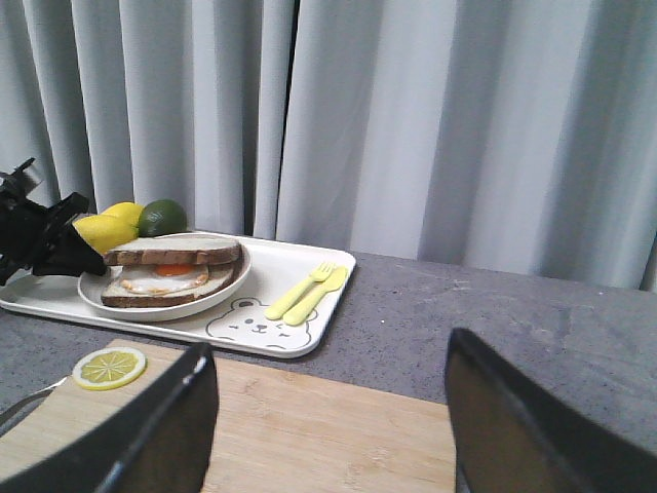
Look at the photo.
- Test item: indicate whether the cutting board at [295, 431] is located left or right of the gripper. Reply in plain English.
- Left, as far as I can tell.
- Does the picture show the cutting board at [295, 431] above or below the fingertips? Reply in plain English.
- In the picture, the cutting board at [295, 431] is below the fingertips.
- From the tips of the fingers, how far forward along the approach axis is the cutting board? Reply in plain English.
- Something like 21 cm.
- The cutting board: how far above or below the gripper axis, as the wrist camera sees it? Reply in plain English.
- Should be 21 cm down.
